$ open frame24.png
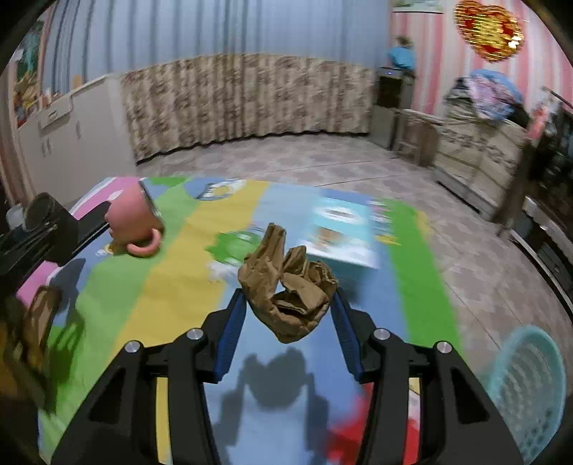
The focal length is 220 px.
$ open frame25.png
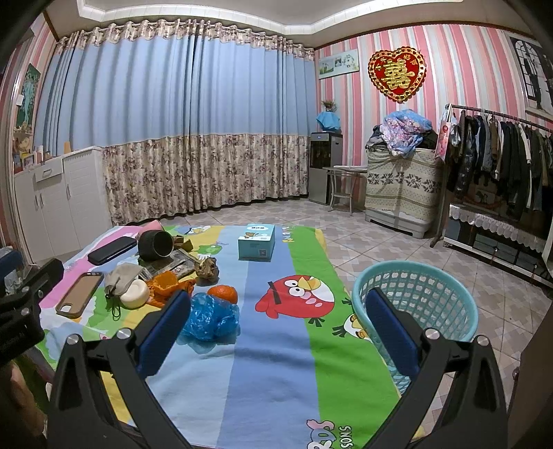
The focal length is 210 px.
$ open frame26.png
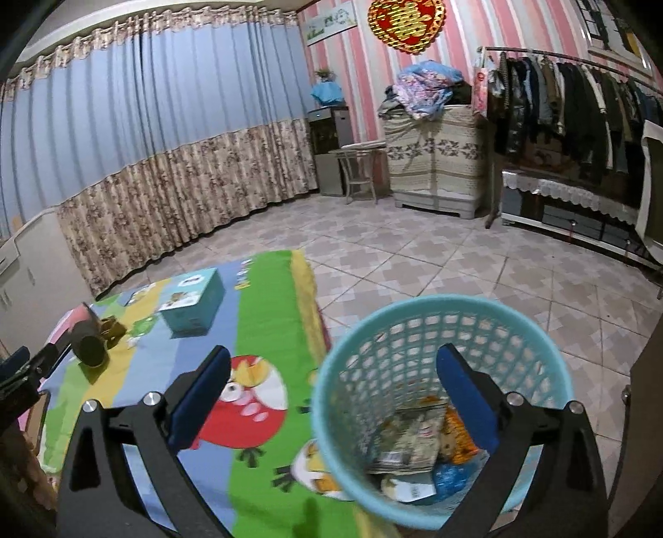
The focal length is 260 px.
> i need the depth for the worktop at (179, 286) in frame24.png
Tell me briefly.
Depth: 21.9 centimeters.
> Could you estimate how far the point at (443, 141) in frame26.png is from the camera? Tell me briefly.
Looks like 153.9 centimeters.
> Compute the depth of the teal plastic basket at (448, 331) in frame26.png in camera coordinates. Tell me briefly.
Looks like 29.4 centimeters.
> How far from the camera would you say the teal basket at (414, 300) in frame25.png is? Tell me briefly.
Maybe 39.1 centimeters.
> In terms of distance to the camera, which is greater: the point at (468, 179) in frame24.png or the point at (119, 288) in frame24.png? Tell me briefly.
Probably the point at (468, 179) in frame24.png.
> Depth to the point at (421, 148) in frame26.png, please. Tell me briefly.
Somewhere near 168.9 centimeters.
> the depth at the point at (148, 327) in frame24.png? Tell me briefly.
17.5 centimeters, roughly.
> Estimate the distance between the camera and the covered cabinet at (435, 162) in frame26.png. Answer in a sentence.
The covered cabinet at (435, 162) in frame26.png sits about 166.1 centimeters away.
